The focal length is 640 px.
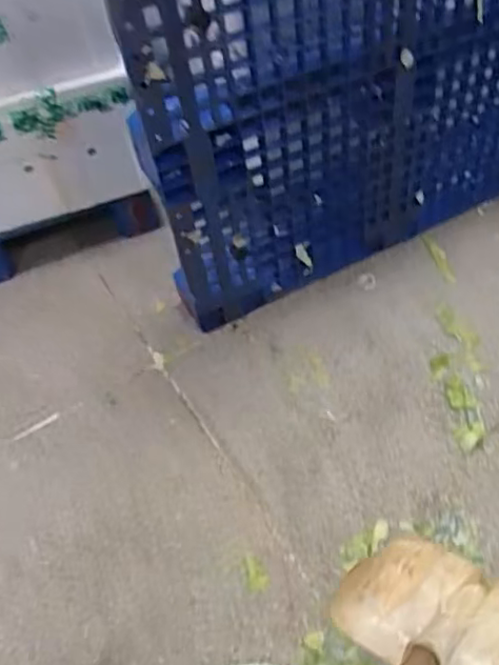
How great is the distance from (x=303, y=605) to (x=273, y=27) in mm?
1072

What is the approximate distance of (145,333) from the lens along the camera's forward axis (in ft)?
5.454

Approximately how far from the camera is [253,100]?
4.122ft

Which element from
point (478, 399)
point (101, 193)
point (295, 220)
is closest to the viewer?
point (478, 399)

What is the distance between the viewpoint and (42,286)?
72.43 inches

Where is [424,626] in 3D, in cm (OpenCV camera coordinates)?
(22.2, 37.2, 78.5)

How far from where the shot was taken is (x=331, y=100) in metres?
1.368

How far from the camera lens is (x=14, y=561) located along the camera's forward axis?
1352 mm

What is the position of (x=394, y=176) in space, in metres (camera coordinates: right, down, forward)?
(0.380, -0.408, 1.636)

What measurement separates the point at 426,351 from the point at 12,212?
3.587 ft

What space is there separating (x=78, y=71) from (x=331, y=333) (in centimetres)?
83.5

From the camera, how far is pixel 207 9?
1.096 m

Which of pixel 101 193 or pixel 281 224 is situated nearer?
pixel 281 224

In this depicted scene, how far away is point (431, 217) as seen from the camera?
179.6 cm

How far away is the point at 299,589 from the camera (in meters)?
1.223

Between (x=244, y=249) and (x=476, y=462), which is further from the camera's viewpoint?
(x=244, y=249)

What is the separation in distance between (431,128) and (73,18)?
2.787ft

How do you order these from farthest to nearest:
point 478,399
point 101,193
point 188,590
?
point 101,193
point 478,399
point 188,590

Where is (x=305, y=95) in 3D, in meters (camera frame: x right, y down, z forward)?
(0.120, -0.494, 1.330)

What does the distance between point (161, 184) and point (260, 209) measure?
0.251m

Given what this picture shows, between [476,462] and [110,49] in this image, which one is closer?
[476,462]

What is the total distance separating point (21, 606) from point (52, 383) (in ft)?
1.688

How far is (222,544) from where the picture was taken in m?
1.309
